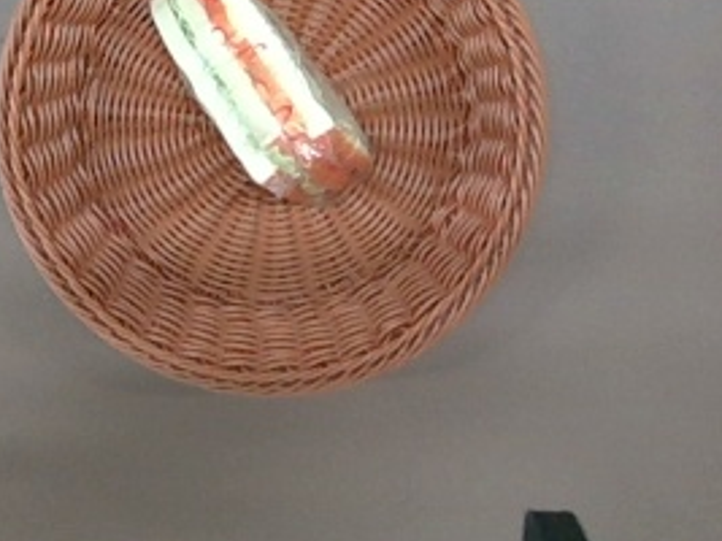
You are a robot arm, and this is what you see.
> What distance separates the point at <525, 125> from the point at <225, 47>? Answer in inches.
approximately 6.4 in
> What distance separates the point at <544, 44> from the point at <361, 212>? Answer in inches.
approximately 5.6 in
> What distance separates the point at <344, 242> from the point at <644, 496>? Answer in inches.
approximately 9.8 in
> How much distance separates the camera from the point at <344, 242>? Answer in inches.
approximately 24.1 in
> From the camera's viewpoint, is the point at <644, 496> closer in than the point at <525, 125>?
nope
